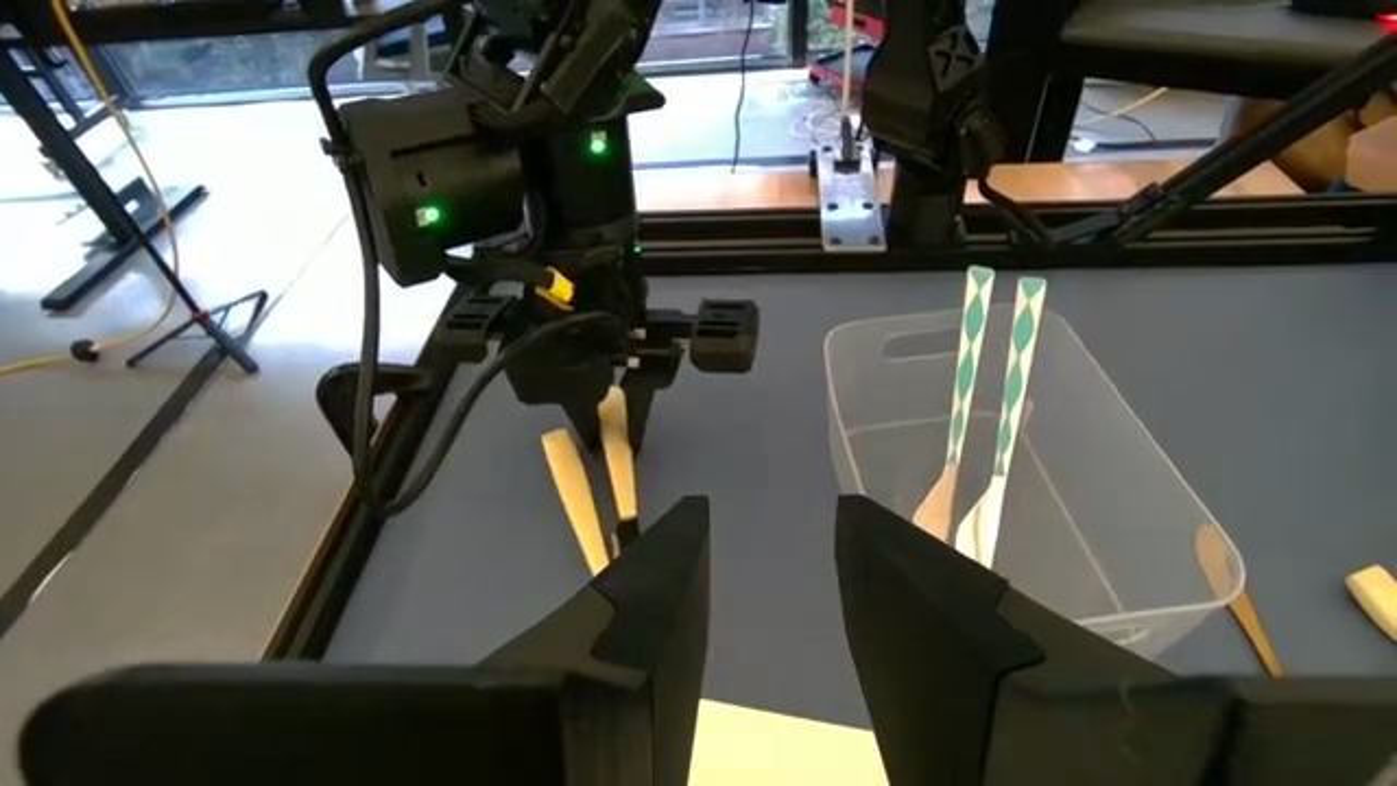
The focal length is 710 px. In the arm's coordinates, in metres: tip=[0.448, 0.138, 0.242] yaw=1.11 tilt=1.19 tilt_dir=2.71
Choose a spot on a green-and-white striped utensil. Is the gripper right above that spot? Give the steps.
Green-and-white striped utensil: at (976, 533)
Going straight down, the gripper lands: below the picture
Offset right in the picture: about 0.110 m
Offset up in the picture: about 0.150 m
Picture right, in the arm's axes = (cos(yaw), sin(yaw)) = (cos(1.11), sin(1.11)) = (0.445, 0.896)
Picture up, in the arm's axes = (-sin(yaw), cos(yaw)) = (-0.896, 0.445)
Move = offset right * picture right + offset up * picture up = 0.110 * (0.445, 0.896) + 0.150 * (-0.896, 0.445) = (-0.085, 0.165) m
Target = tip + move = (0.448, 0.138) + (-0.085, 0.165) = (0.363, 0.303) m
Length of the move = sqrt((-0.085)^2 + 0.165^2) = 0.186 m
Lined up (within 0.02 m)? 0.186 >= 0.02, so no
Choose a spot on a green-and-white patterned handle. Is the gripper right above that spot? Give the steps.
Green-and-white patterned handle: at (1031, 295)
Going straight down, the gripper lands: below the picture
Offset right in the picture: about 0.160 m
Offset up in the picture: about 0.260 m
Picture right, in the arm's axes = (cos(yaw), sin(yaw)) = (cos(1.11), sin(1.11)) = (0.445, 0.896)
Picture up, in the arm's axes = (-sin(yaw), cos(yaw)) = (-0.896, 0.445)
Move = offset right * picture right + offset up * picture up = 0.160 * (0.445, 0.896) + 0.260 * (-0.896, 0.445) = (-0.162, 0.259) m
Target = tip + move = (0.448, 0.138) + (-0.162, 0.259) = (0.286, 0.397) m
Length of the move = sqrt((-0.162)^2 + 0.259^2) = 0.305 m
Lined up (within 0.02 m)? 0.305 >= 0.02, so no
